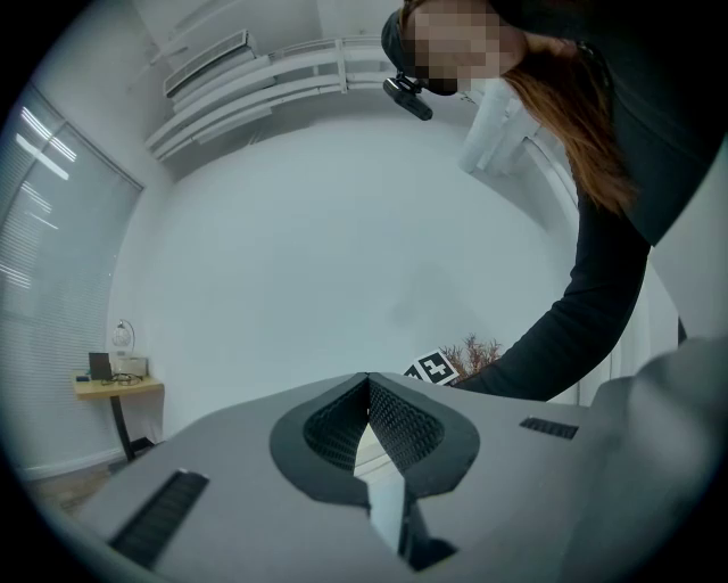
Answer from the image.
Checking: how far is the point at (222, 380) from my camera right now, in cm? 65.5
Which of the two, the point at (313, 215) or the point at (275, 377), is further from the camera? point at (313, 215)
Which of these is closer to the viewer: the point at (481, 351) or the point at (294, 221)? point at (481, 351)
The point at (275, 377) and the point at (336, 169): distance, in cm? 118.1
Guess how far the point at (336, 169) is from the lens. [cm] 92.2
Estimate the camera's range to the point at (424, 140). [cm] 98.0
